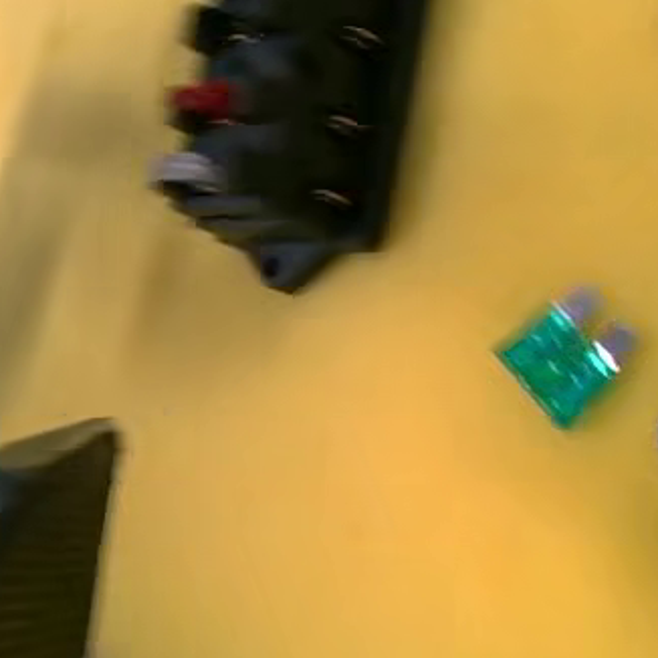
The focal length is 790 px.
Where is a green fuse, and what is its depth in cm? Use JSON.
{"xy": [564, 368], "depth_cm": 12.3}
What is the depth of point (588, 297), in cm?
12.4
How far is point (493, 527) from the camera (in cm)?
12.8
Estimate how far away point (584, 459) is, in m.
0.119
